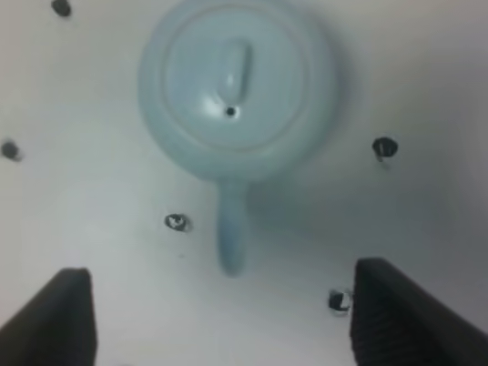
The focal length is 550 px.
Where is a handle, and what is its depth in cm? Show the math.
Pixel: (231, 222)
Opposite edges: (218, 228), (246, 228)
Apparent size = 246 − 218 = 28 px
Actual size ≈ 1.3 cm
Distance from the camera = focal length × actual size / apparent size = 550 × 1.3 / 28 = 25.5 cm
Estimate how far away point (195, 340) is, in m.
0.248
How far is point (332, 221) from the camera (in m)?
0.245
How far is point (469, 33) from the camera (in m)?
0.244
